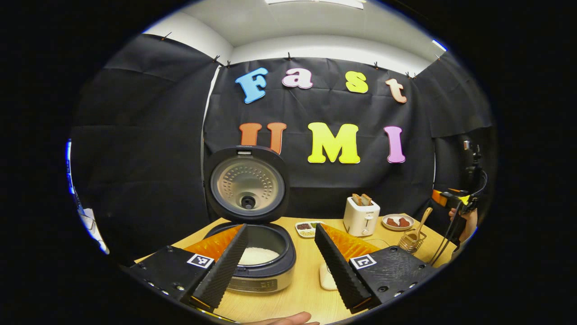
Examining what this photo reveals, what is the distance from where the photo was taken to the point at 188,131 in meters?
0.818

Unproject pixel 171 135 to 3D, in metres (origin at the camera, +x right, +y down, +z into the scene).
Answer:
(-0.757, -0.208, 0.704)

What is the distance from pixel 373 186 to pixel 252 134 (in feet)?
2.810

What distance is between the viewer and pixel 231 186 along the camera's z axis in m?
0.341

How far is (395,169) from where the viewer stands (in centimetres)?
71.9

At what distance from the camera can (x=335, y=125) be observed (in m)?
0.827

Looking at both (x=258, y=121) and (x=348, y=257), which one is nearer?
(x=348, y=257)

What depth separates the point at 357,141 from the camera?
2.613ft

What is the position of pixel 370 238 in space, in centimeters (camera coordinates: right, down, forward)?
(36.2, 36.9, 47.3)

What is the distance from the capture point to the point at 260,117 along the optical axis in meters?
0.908

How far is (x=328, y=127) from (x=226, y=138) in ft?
2.275

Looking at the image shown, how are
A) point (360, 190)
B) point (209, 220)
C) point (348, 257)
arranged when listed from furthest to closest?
point (209, 220) → point (360, 190) → point (348, 257)

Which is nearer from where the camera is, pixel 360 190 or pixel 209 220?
pixel 360 190

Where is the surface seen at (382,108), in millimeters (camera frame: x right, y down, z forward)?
(641, -418, 744)

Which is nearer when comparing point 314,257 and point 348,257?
point 348,257

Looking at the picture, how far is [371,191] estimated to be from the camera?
0.755 m

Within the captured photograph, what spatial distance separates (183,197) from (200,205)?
0.169 metres

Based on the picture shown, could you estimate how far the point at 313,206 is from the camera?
0.823 metres

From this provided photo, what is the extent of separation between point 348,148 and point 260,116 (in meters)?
0.616

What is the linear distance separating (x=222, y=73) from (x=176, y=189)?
113.1 centimetres

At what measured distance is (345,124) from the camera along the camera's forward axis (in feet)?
2.668

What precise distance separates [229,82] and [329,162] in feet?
3.485

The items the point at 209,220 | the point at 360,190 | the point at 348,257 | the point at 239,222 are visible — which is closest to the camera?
the point at 348,257
